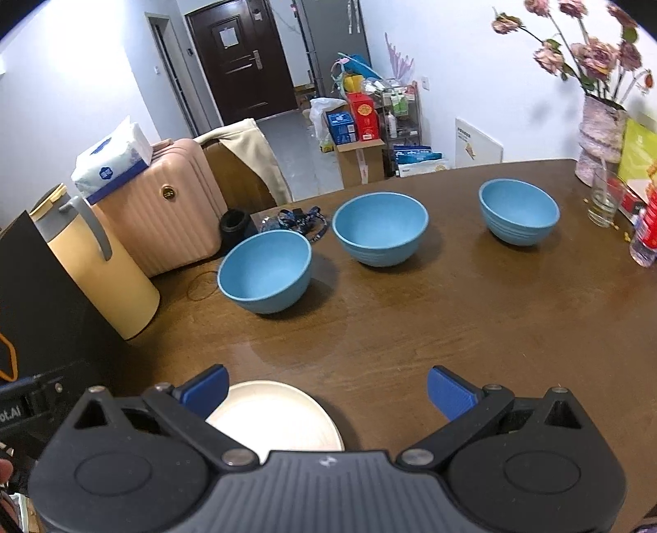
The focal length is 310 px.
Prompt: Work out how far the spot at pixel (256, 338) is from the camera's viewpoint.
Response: Around 17.6 inches.

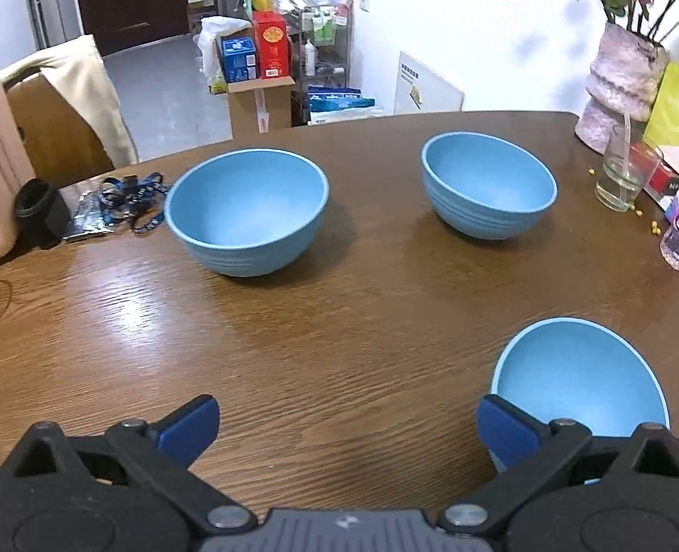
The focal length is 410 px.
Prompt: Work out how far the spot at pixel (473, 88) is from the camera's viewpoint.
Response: Around 41.5 inches.

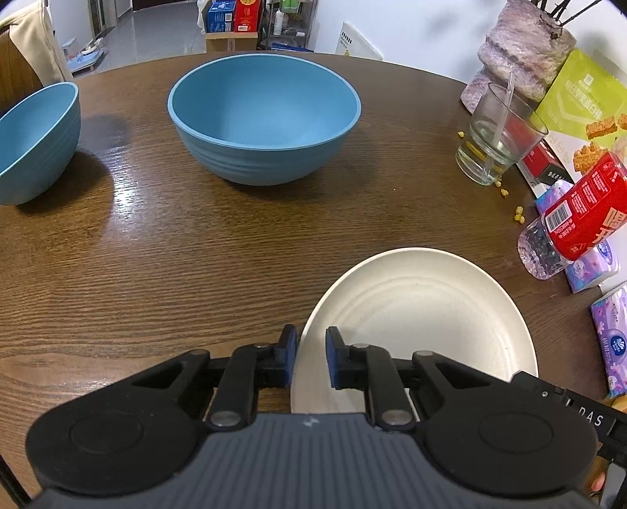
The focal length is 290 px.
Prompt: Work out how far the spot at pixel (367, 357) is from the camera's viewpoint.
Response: Around 3.9 inches.

